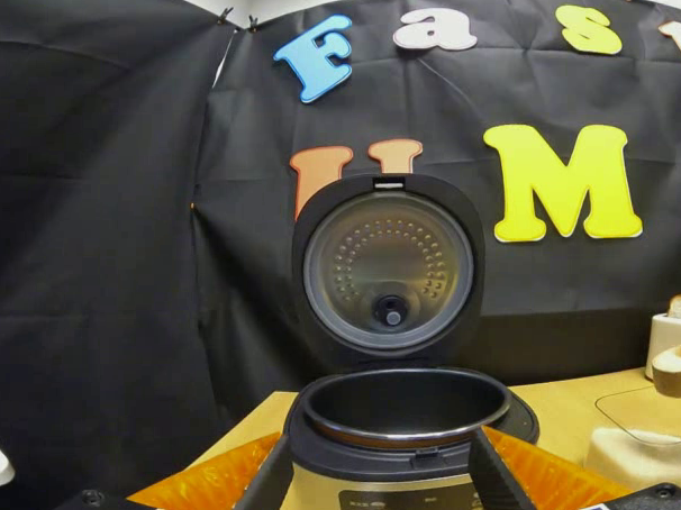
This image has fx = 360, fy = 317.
Q1. For a loop over y counting up from 0 in top-left-origin pixel coordinates, which is reached first, the lid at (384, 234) or the rice cooker?
A1. The lid

Q2. If y counts upward from the bottom of the image, does min(y of the rice cooker, y of the lid) equal the y of the rice cooker?
A2. Yes

